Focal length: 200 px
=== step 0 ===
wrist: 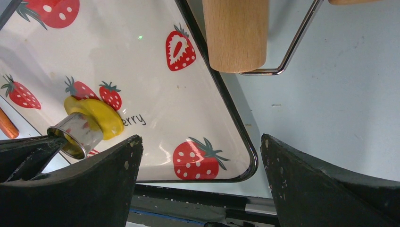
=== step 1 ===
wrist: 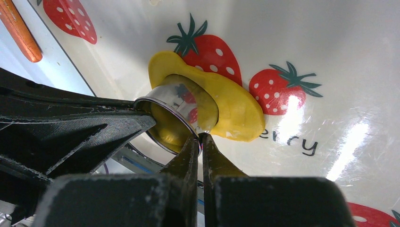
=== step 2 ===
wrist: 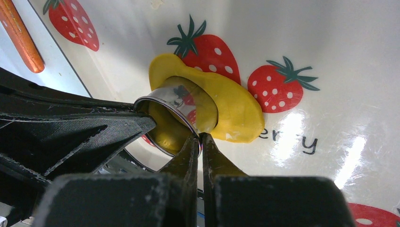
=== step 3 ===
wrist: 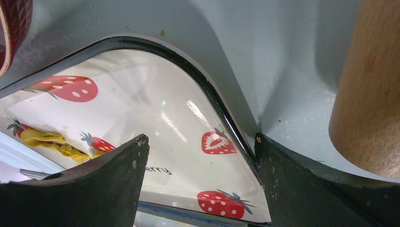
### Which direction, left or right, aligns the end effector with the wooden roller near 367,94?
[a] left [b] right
b

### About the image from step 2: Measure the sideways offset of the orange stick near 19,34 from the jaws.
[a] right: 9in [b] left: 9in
b

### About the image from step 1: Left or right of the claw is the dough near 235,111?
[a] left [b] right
b

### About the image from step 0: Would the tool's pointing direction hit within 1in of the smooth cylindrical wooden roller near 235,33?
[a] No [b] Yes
a

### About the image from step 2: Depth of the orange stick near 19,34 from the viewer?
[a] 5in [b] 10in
b

